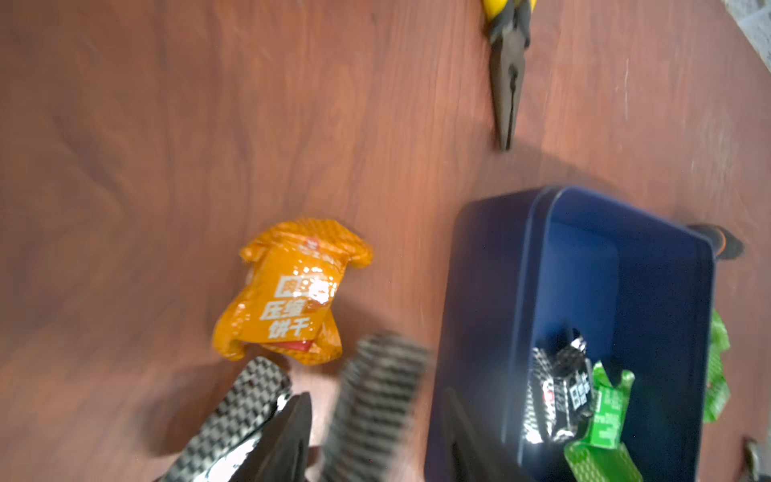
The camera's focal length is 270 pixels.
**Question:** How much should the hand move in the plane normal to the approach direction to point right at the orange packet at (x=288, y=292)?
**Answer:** Left: 0.036 meters, up: 0.025 meters.

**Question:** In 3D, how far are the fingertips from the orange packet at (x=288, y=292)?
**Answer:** 0.051 meters.

